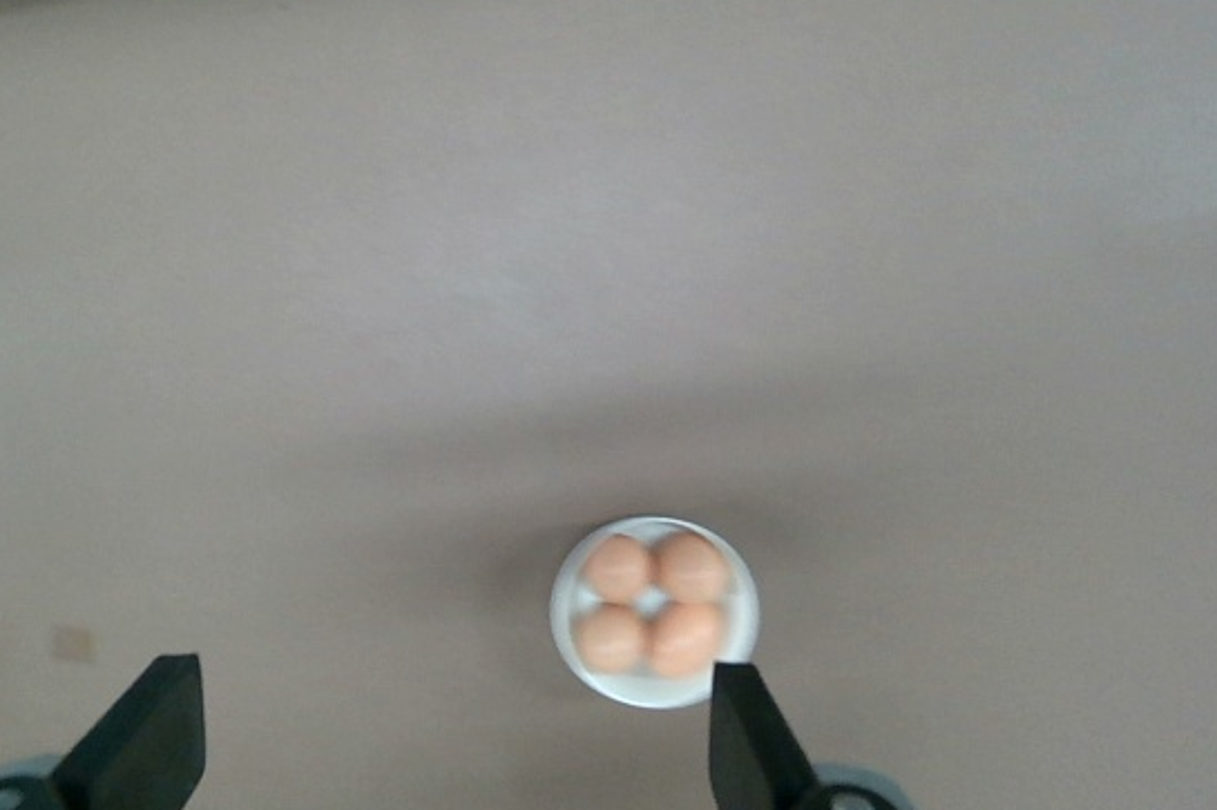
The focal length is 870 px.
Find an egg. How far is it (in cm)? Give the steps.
Location: (617, 567)
Endpoints: (596, 591), (644, 544)
Size in pixels = sqrt((644 - 596)**2 + (591 - 544)**2) = 67 px
Real size ~ 4.0 cm
Depth = focal length * real size / size in pixels = 870 * 4.0 / 67 = 51.9 cm
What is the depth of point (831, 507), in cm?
56.2
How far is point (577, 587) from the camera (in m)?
0.540
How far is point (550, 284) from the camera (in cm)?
56.2
